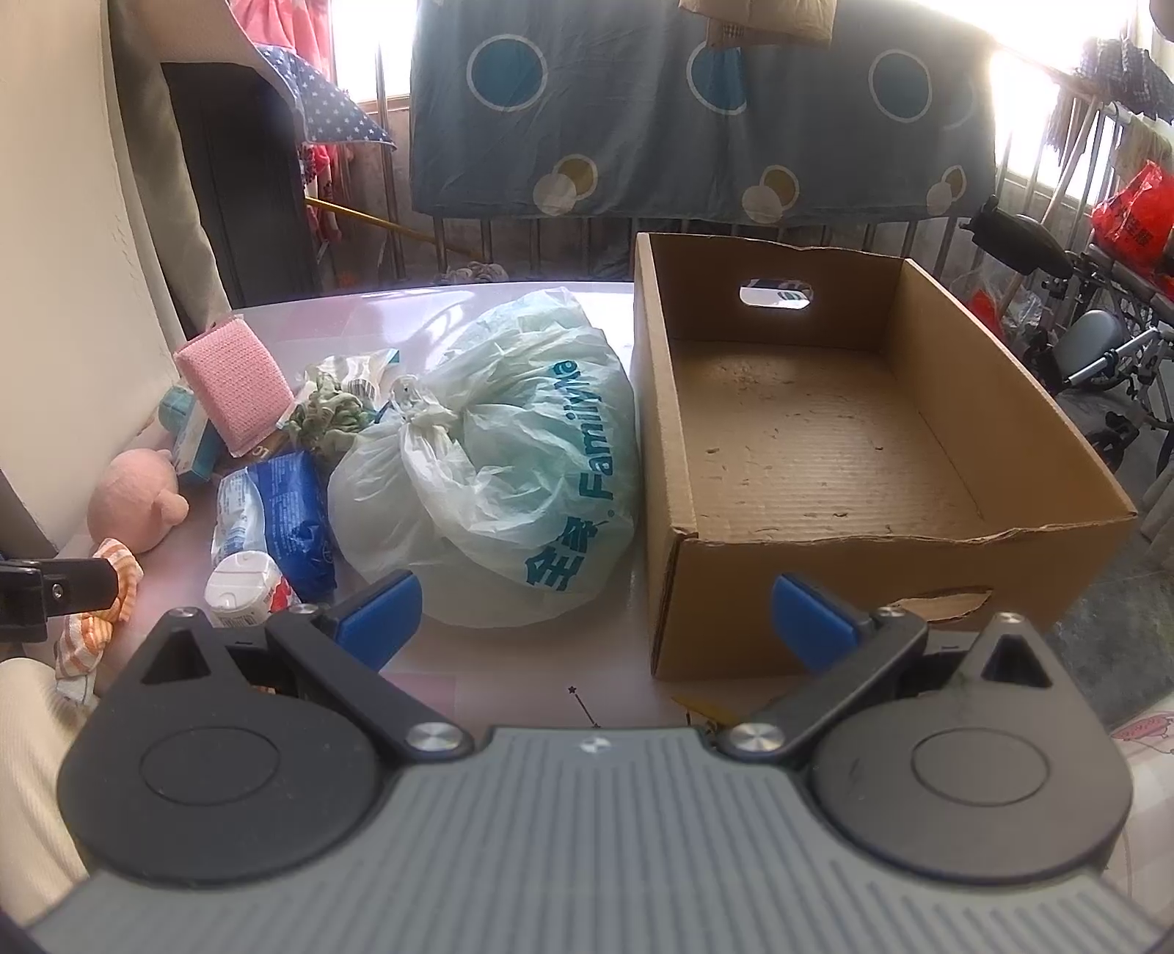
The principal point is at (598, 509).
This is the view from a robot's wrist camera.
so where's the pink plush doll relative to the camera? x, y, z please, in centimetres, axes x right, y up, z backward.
(-34.2, -3.9, -30.3)
